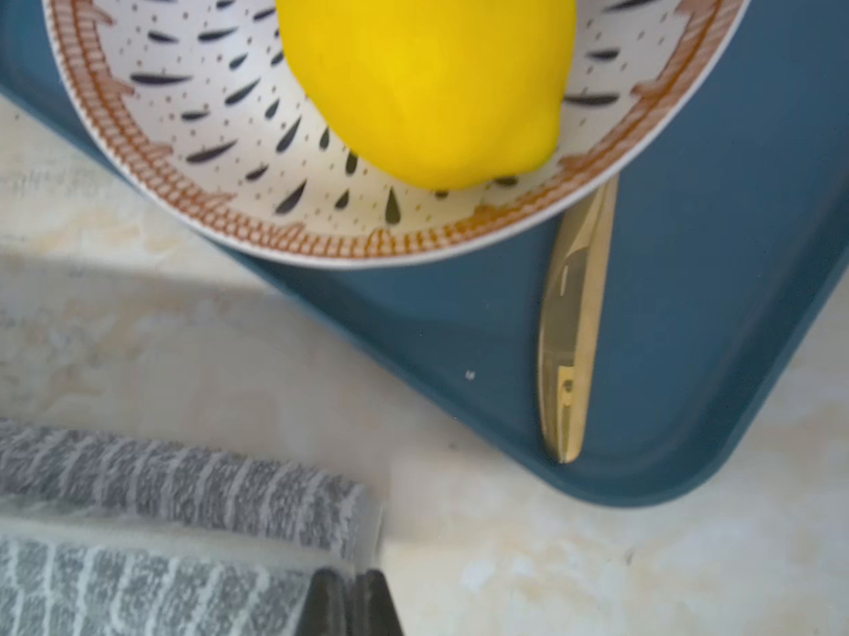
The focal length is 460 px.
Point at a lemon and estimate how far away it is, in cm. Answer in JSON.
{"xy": [426, 35], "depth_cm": 9.9}
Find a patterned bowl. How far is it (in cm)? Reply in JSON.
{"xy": [157, 120], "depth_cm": 14.8}
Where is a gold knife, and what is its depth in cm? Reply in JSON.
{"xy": [573, 323], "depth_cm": 14.1}
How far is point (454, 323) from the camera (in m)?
0.152
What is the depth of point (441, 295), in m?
0.153
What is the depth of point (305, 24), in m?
0.111
